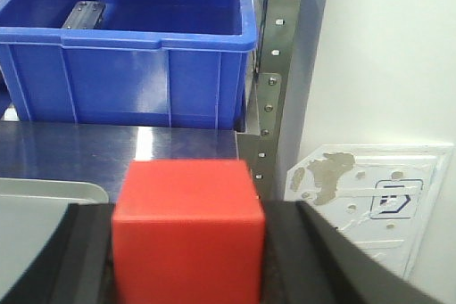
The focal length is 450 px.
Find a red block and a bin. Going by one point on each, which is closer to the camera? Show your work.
Red block: at (189, 217), depth ≈ 9.0 cm
Bin: at (161, 60), depth ≈ 55.3 cm
Depths: 9.0 < 55.3
Answer: red block
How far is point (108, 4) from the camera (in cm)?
97.6
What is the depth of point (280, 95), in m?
0.723
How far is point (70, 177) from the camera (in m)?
0.514
